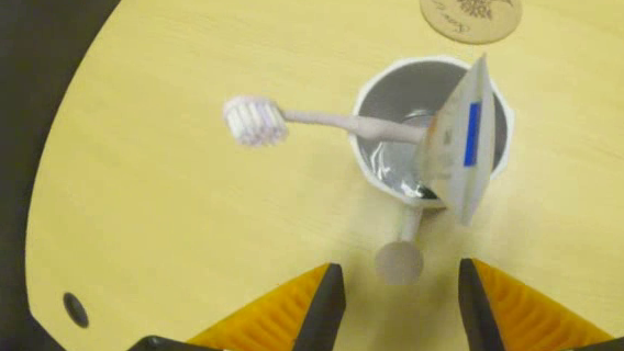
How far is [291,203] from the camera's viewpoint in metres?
0.30

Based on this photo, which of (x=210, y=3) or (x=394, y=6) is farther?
(x=210, y=3)

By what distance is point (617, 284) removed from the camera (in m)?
0.21

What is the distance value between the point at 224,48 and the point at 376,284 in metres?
0.30

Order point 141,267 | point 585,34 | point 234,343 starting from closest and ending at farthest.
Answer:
point 234,343 → point 585,34 → point 141,267

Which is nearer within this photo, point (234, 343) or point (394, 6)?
point (234, 343)

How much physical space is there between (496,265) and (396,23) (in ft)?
0.87

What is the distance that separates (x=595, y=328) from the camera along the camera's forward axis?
0.244 feet

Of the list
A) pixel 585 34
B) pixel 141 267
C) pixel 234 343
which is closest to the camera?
pixel 234 343

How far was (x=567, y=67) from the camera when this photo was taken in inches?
9.48

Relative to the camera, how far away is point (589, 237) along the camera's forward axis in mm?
223

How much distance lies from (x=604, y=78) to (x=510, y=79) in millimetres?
99

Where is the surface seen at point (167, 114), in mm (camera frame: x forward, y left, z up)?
(367, 165, 69)

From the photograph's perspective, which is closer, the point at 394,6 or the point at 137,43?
the point at 394,6

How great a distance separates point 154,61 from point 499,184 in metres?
0.41

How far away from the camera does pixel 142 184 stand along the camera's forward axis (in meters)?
0.37

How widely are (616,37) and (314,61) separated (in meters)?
0.31

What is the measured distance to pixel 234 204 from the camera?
32.3 centimetres

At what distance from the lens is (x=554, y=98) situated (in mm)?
243

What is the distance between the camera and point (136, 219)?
36.3 centimetres

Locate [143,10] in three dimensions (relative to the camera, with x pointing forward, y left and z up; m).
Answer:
(0.422, 0.266, 0.252)

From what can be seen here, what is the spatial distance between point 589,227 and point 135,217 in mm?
449

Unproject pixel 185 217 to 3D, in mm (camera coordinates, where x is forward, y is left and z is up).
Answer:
(340, 130, -51)
